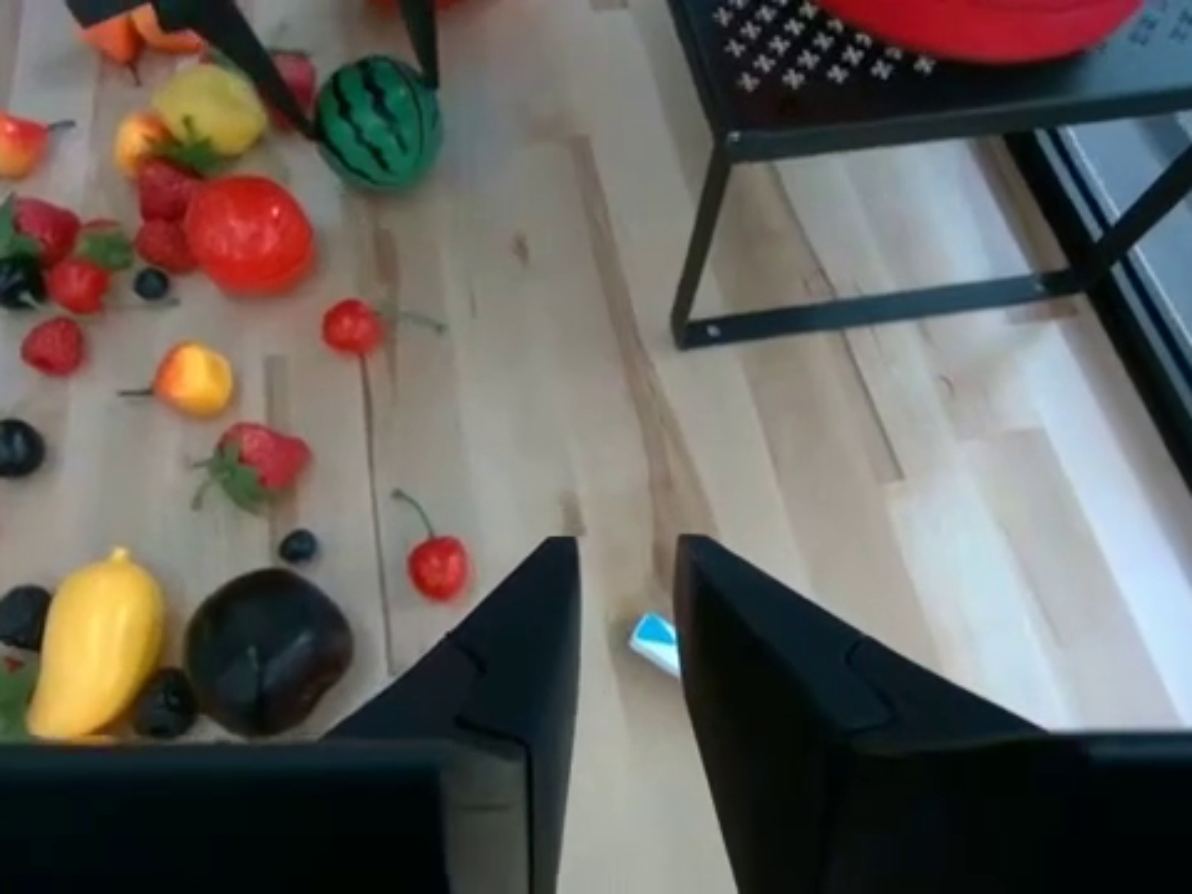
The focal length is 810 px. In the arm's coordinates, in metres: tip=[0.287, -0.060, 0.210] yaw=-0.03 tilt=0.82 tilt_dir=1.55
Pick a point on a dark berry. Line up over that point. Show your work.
Dark berry: at (13, 619)
Where the gripper would land: (597, 751)
Gap right in the picture ~ -0.219 m
Gap up in the picture ~ 0.043 m
Picture right, in the arm's axes = (cos(yaw), sin(yaw)) = (cos(-0.03), sin(-0.03)) = (1.000, -0.030)
Picture up, in the arm's axes = (-sin(yaw), cos(yaw)) = (0.030, 1.000)
Move = gap right * picture right + gap up * picture up = -0.219 * (1.000, -0.030) + 0.043 * (0.030, 1.000) = (-0.218, 0.050) m
New position = tip + move = (0.287, -0.060) + (-0.218, 0.050) = (0.069, -0.010) m
Distance to move = sqrt((-0.218)**2 + 0.050**2) = 0.224 m
Already lined up (within 0.02 m)? 0.224 >= 0.02, so no
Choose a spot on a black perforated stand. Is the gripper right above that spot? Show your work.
Black perforated stand: at (813, 90)
Where the gripper would land: (597, 751)
Gap right in the picture ~ 0.070 m
Gap up in the picture ~ 0.192 m
Picture right, in the arm's axes = (cos(yaw), sin(yaw)) = (cos(-0.03), sin(-0.03)) = (1.000, -0.030)
Picture up, in the arm's axes = (-sin(yaw), cos(yaw)) = (0.030, 1.000)
Move = gap right * picture right + gap up * picture up = 0.070 * (1.000, -0.030) + 0.192 * (0.030, 1.000) = (0.076, 0.190) m
New position = tip + move = (0.287, -0.060) + (0.076, 0.190) = (0.363, 0.130) m
Distance to move = sqrt(0.076**2 + 0.190**2) = 0.205 m
Lined up (within 0.02 m)? 0.205 >= 0.02, so no
